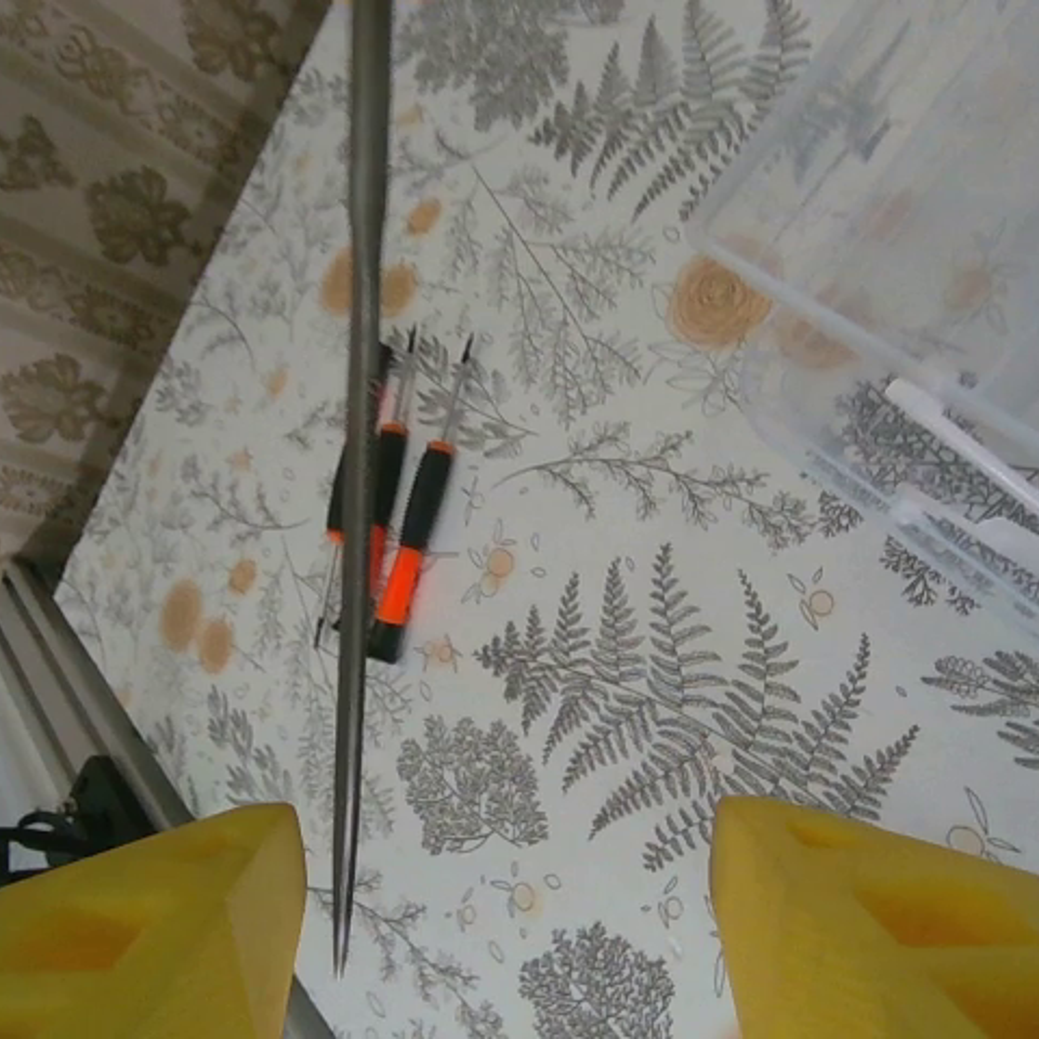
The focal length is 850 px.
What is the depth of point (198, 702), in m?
0.436
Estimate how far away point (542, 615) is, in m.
0.316
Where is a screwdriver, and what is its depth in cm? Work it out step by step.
Location: (431, 477)
Edges: (380, 658), (472, 338)
Span in pixels = sqrt((472 - 380)^2 + (658 - 338)^2) = 333 px
Physical span: about 14.1 cm
Distance from the camera = focal length * physical span / span in pixels = 850 * 14.1 / 333 = 36.0 cm
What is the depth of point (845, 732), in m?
0.242
